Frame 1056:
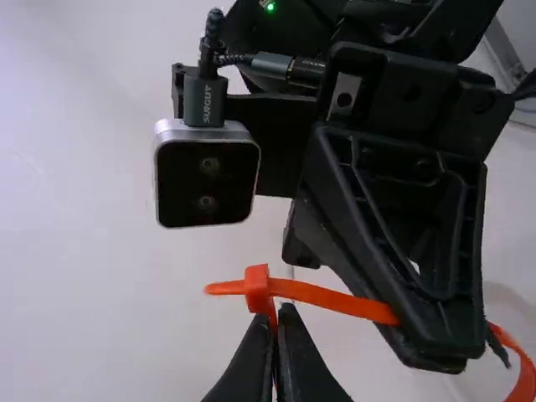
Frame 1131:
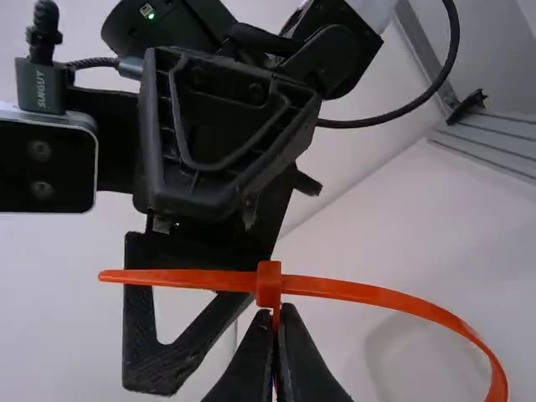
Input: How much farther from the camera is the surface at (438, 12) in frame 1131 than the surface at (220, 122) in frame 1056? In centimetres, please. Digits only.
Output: 62.1
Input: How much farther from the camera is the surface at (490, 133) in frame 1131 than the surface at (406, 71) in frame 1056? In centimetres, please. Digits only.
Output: 57.5
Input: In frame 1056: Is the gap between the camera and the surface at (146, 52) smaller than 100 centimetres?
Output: yes
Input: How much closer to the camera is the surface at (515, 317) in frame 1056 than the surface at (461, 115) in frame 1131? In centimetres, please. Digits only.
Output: 36.3
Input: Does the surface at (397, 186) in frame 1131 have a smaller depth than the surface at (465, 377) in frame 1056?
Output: no
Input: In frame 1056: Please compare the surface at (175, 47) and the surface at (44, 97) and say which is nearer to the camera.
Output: surface at (44, 97)
